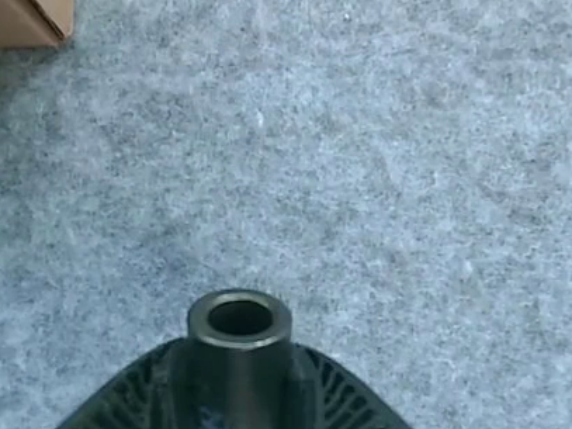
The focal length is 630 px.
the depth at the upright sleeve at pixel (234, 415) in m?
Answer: The camera's distance to the upright sleeve at pixel (234, 415) comes out to 0.109 meters.
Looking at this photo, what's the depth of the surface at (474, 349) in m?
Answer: Along the camera's viewing axis, the surface at (474, 349) is 0.149 meters out.
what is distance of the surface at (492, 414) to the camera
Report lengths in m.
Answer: From the lens, the surface at (492, 414) is about 0.146 meters away.
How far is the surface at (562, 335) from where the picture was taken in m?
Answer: In this image, the depth of the surface at (562, 335) is roughly 0.148 meters.
